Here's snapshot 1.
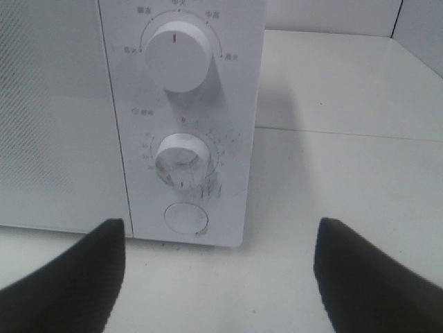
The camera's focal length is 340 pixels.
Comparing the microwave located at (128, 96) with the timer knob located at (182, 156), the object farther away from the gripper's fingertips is the microwave.
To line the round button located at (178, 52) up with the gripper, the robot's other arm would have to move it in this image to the right.
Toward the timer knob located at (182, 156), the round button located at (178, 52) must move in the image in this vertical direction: down.
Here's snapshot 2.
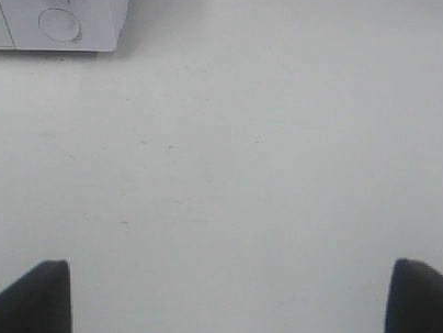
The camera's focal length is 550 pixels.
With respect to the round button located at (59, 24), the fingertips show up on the right side of the frame.
